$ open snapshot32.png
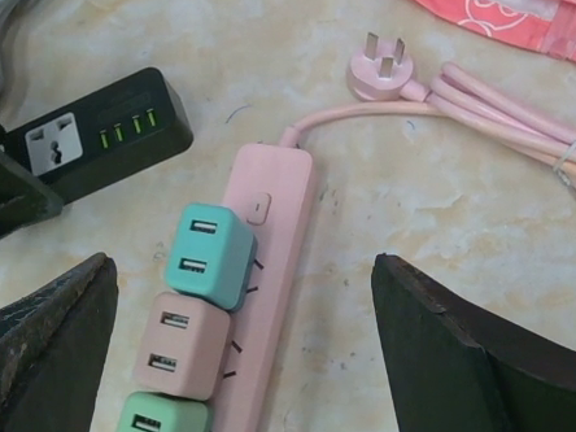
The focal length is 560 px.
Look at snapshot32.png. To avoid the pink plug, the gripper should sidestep left.
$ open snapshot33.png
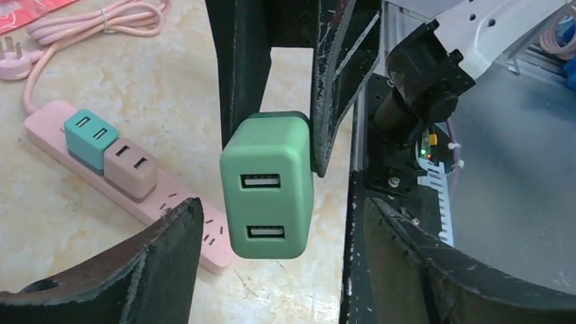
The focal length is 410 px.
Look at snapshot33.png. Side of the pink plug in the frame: left.
